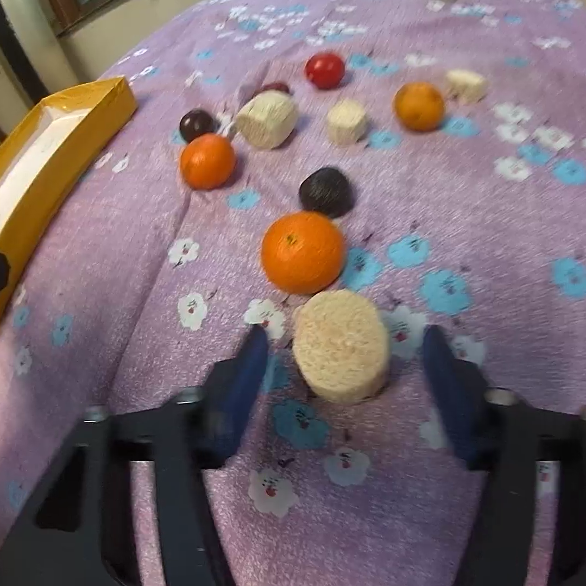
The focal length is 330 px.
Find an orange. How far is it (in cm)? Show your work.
Position in the image: (303, 248)
Endpoints: (261, 248), (345, 257)
Size in pixels = sqrt((345 - 261)**2 + (257 - 248)**2) = 84 px
True size ~ 3.4 cm
Distance from the camera = focal length * true size / size in pixels = 330 * 3.4 / 84 = 13.4 cm
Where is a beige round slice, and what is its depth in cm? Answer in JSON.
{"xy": [339, 339], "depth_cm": 10.5}
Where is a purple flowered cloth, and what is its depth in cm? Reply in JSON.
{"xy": [514, 226], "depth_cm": 14.8}
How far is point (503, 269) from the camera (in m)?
0.137
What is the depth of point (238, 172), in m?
0.194
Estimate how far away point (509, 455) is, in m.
0.053
